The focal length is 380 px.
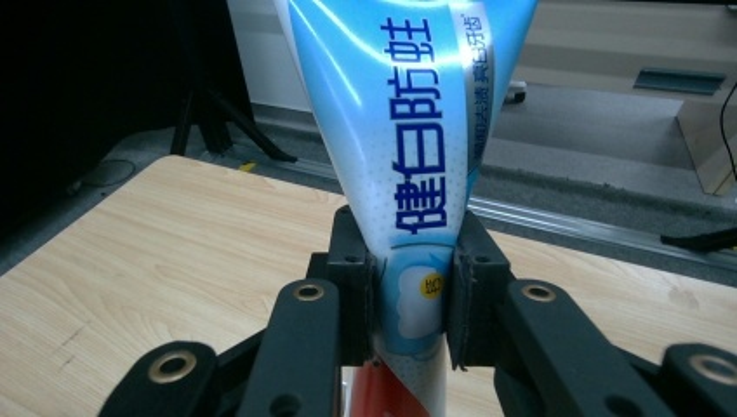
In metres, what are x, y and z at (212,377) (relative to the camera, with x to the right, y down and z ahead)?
(-0.023, 0.026, 0.056)

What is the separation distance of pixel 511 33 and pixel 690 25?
142.5 centimetres

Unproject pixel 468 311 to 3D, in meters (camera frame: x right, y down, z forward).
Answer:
(0.020, 0.021, 0.076)

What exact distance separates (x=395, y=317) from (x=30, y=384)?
0.420 meters

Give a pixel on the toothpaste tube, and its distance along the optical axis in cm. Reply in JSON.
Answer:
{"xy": [409, 131], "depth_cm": 7.5}

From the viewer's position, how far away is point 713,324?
0.346 meters

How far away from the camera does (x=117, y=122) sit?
148.8 centimetres

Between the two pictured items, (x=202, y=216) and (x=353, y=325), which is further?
(x=202, y=216)

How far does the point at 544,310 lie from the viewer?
6.5cm

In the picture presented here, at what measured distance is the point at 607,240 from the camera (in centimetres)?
120.8

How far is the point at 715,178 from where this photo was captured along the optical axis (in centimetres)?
132.4

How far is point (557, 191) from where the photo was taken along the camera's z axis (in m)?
1.378

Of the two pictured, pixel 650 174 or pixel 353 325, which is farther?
pixel 650 174

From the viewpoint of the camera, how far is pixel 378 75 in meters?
0.073

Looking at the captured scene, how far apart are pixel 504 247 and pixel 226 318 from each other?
1.005 ft

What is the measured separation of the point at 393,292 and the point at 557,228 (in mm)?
1329

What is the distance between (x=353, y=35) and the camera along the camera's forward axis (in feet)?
0.240

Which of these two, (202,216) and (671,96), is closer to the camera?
(202,216)
